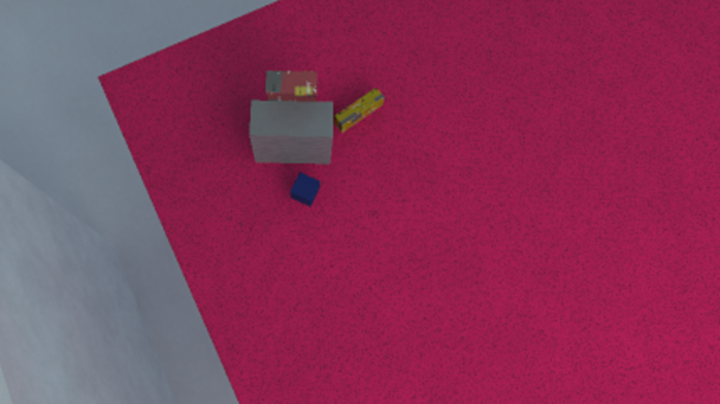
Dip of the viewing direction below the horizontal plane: 73°
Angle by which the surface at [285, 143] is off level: 89°
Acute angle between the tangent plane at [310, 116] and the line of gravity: 90°
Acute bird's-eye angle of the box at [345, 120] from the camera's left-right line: 38°
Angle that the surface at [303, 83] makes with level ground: 14°
